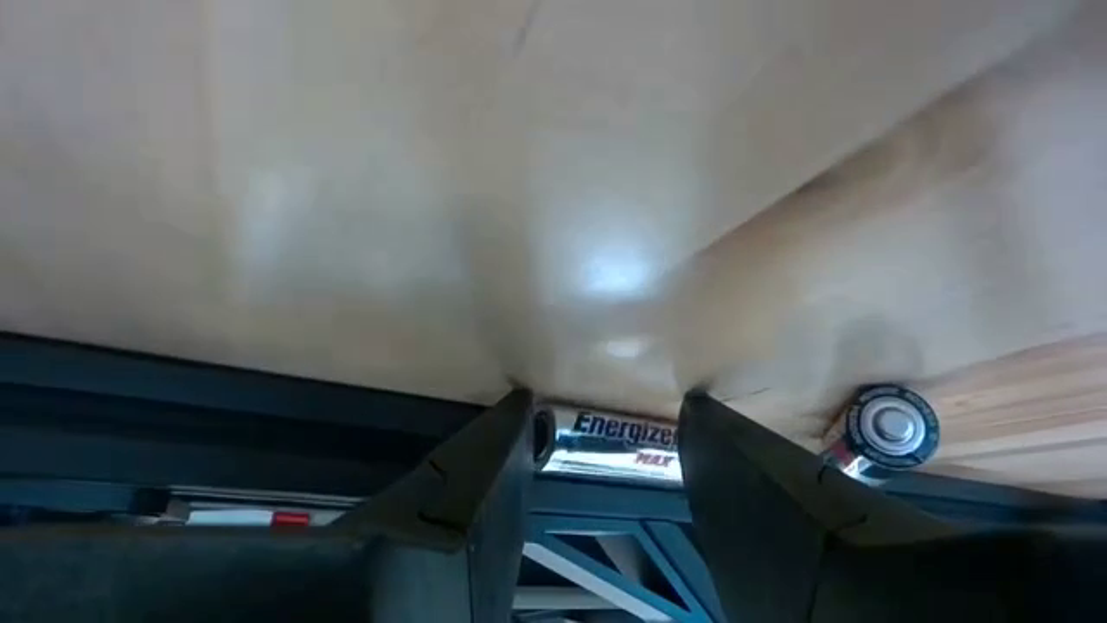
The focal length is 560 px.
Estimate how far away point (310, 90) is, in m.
0.04
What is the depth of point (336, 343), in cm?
9.5
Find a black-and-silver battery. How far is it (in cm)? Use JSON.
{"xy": [883, 435], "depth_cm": 10.1}
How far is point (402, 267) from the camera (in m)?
0.07
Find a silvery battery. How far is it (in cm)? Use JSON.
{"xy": [609, 447], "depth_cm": 11.5}
